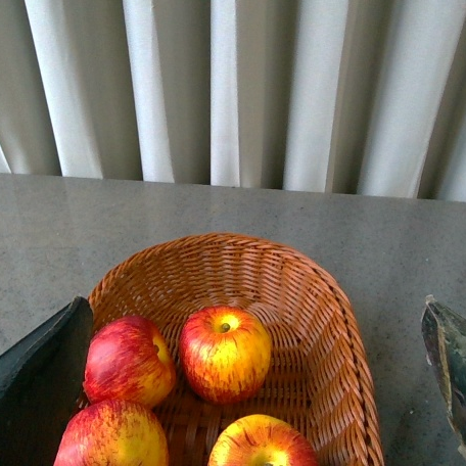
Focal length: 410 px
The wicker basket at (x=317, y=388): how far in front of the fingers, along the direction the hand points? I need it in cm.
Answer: 13.8
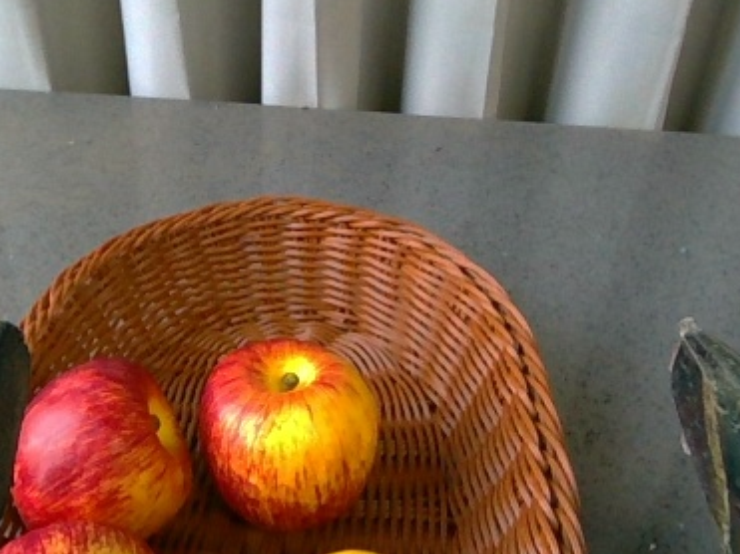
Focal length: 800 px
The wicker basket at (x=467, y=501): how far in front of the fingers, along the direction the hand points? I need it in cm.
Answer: 13.8
